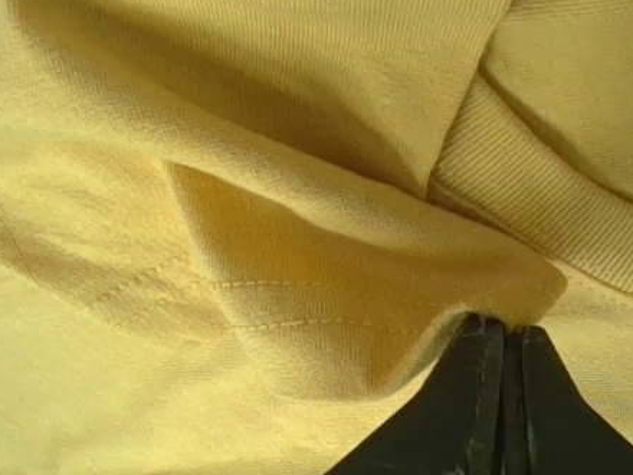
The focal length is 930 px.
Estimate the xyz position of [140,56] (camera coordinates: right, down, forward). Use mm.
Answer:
(-26, -28, 150)

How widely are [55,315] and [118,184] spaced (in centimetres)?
7.3

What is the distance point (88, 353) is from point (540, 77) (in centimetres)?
15.7

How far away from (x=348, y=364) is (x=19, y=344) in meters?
0.14

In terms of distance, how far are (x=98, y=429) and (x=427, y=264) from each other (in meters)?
0.16

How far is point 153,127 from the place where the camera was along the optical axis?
150 mm

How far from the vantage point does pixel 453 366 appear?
0.12 m

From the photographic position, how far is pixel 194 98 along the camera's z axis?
151mm

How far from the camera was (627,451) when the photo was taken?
0.287ft

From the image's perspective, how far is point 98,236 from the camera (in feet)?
0.66

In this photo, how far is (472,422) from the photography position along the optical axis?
0.10m

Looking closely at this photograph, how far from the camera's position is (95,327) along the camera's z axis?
0.792 feet

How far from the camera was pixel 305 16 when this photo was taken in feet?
0.45

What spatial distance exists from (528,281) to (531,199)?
0.053 ft

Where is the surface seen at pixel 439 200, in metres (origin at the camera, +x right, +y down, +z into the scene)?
(0.021, -0.006, 0.157)

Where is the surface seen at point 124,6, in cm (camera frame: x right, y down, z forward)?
(-2.8, -3.5, 14.7)

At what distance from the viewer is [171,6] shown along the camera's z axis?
144 millimetres

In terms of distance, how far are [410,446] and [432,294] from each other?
2.59 inches
